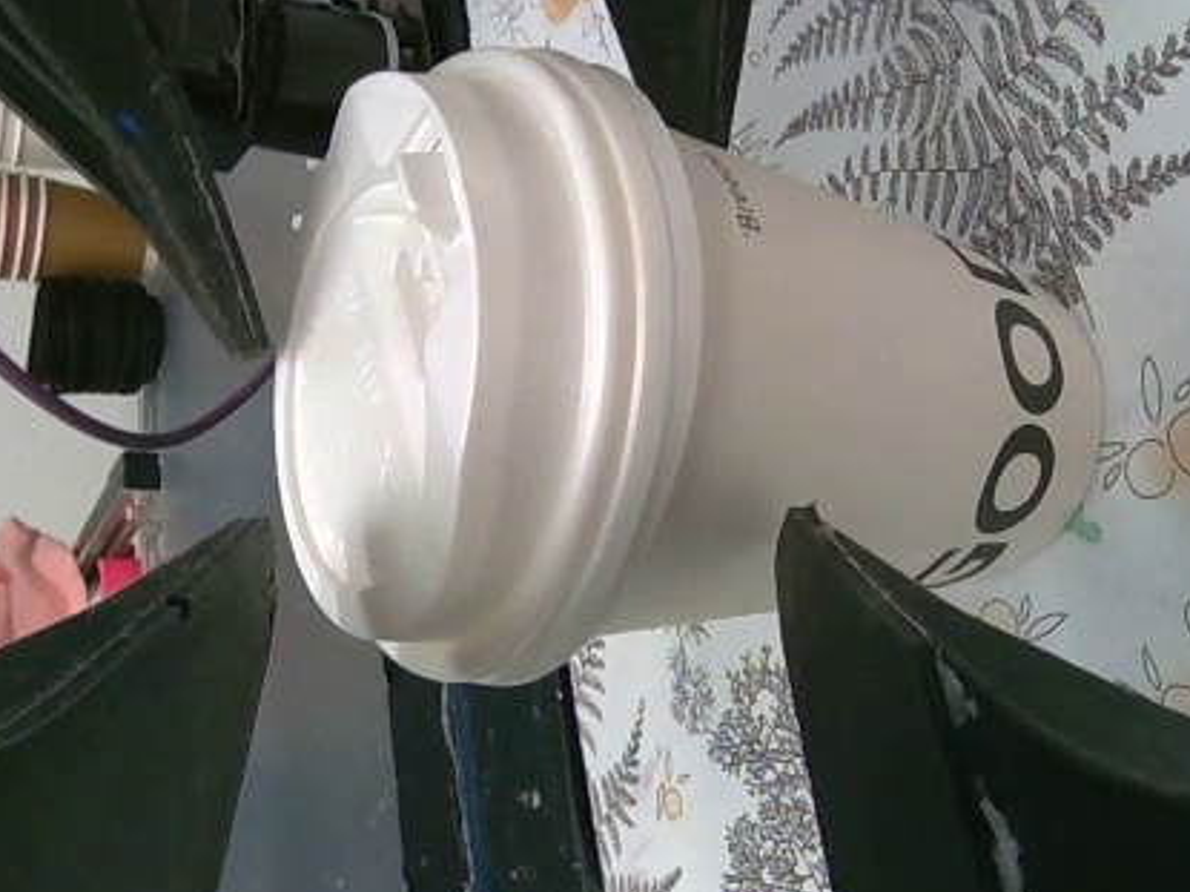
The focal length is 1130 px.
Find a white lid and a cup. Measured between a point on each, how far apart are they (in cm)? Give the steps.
White lid: at (474, 371), depth ≈ 12.4 cm
Cup: at (589, 342), depth ≈ 12.8 cm
Difference in the image plane ≈ 1.3 cm
Depth difference = 12.8 − 12.4 = 0.4 cm
Distance = √(difference in the image plane² + depth difference²) = √(1.3² + 0.4²) = 1.4 cm
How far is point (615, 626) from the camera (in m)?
0.156
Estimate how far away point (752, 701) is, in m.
0.266
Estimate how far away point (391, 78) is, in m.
0.146
